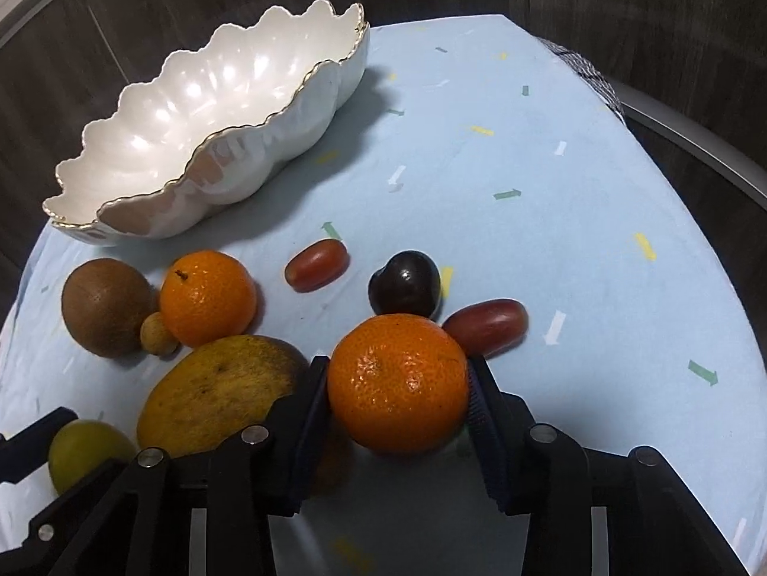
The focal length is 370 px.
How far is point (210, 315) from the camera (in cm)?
13.7
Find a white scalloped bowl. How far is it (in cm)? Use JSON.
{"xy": [202, 113], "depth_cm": 30.2}
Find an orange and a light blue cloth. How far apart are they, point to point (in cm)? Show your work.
Orange: pixel (396, 380), depth ≈ 9.5 cm
Light blue cloth: pixel (413, 546), depth ≈ 9.4 cm
Offset in the image plane ≈ 6.0 cm
Depth offset = 9.5 − 9.4 = 0.1 cm
Straight-line distance = √(offset in the image plane² + depth offset²) = √(6.0² + 0.1²) = 6.0 cm
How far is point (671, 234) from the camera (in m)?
0.135
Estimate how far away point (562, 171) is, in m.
0.173
